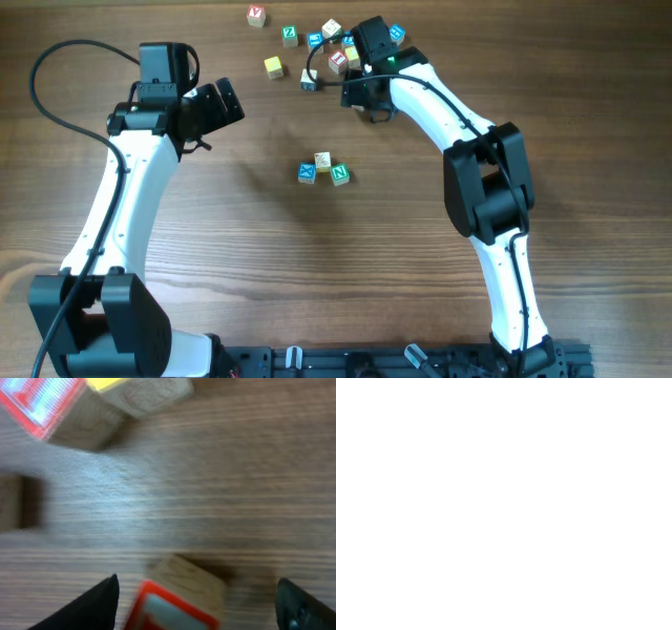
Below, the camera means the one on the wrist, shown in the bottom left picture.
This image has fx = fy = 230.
From the wrist camera view, how far is the red-faced cube at pixel (176, 608) from the fingertips? Round it.
Around 2 cm, I'd say.

